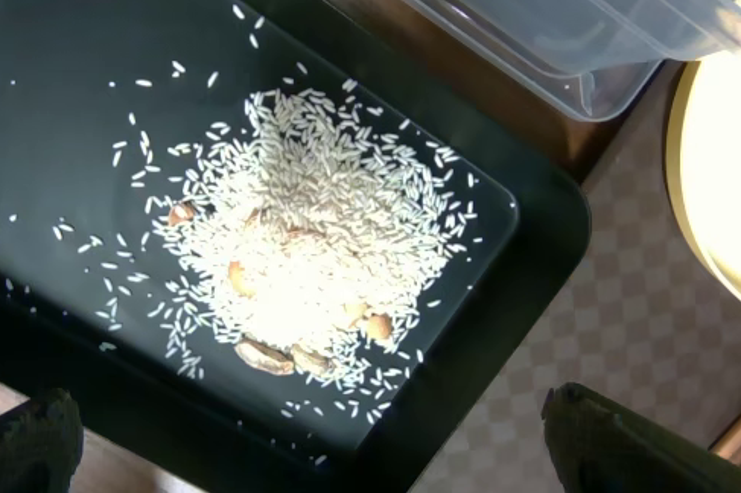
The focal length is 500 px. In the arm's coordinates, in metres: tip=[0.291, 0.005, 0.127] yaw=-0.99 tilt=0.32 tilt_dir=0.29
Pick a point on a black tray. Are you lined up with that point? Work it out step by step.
Black tray: pixel (64, 37)
Spot straight below the gripper: (281, 269)
Gap right in the picture ≈ -0.090 m
Gap up in the picture ≈ 0.098 m
Picture right, in the arm's axes = (cos(yaw), sin(yaw)) = (cos(-0.99), sin(-0.99)) = (0.549, -0.836)
Picture up, in the arm's axes = (-sin(yaw), cos(yaw)) = (0.836, 0.549)
Move = gap right × picture right + gap up × picture up = -0.090 × (0.549, -0.836) + 0.098 × (0.836, 0.549) = (0.033, 0.129) m
New position = tip + move = (0.291, 0.005) + (0.033, 0.129) = (0.324, 0.134) m
Length of the move = √(0.033² + 0.129²) = 0.133 m
Lined up (within 0.02 m)? 0.133 ≥ 0.02, so no
